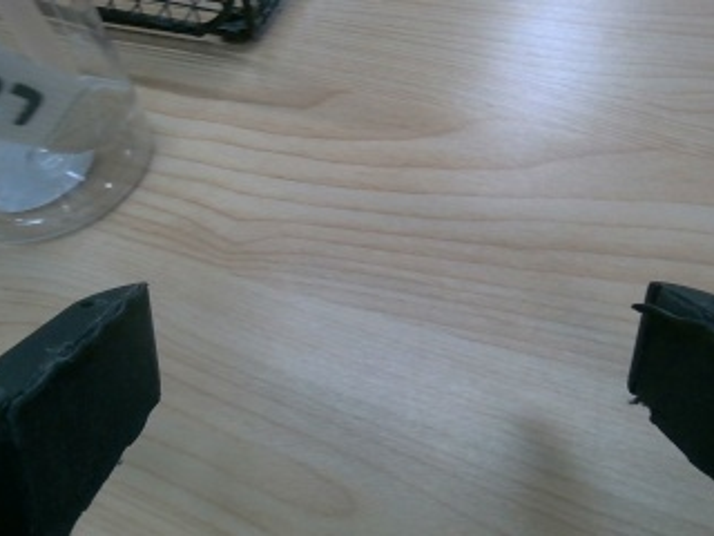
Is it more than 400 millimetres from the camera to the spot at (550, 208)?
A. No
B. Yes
A

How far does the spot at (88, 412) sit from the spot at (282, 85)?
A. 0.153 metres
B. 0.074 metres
A

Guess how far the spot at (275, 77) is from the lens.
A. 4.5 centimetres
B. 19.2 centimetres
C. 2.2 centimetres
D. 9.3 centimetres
B

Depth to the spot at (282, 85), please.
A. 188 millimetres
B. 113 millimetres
A

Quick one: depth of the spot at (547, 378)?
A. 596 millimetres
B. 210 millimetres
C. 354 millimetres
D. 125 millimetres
D

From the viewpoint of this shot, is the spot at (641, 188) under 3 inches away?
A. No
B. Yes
A

